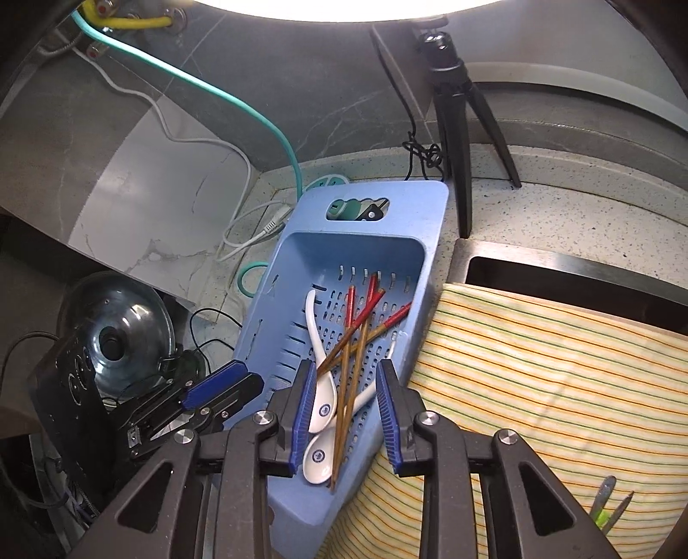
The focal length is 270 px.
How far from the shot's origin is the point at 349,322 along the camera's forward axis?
0.282 meters

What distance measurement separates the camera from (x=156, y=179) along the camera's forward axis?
1.049 ft

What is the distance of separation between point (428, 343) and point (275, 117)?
1.185 feet

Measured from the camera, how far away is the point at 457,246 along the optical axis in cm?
27.0

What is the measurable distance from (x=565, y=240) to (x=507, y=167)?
10.1 centimetres

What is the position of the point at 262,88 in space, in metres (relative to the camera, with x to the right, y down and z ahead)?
(-0.109, -0.279, 0.257)

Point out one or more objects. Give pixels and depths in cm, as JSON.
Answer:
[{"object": "tripod", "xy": [456, 129], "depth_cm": 17.0}, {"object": "blue slotted basket", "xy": [387, 202], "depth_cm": 23.4}, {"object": "striped cloth", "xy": [538, 366], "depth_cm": 16.3}]

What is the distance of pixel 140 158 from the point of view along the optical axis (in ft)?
0.932

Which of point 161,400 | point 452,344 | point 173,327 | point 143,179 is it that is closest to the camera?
point 161,400

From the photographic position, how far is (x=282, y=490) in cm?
19.9

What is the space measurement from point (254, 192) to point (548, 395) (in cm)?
54.5

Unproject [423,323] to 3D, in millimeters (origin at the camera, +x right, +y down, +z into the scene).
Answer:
(65, 20, 217)

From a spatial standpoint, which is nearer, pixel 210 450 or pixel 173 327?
pixel 210 450

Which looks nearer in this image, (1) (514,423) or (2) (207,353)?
(1) (514,423)

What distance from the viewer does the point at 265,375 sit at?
300 millimetres

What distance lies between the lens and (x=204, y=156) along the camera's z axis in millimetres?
375

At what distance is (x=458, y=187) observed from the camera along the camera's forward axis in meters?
0.219

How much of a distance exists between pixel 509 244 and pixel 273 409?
0.876 ft
